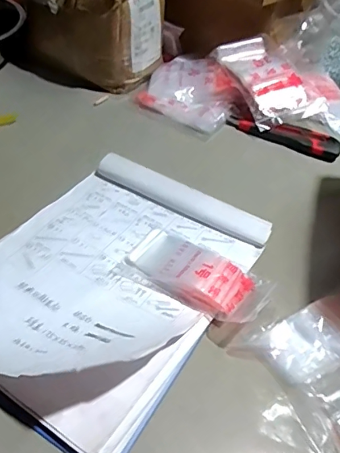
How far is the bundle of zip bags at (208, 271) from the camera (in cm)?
43.9
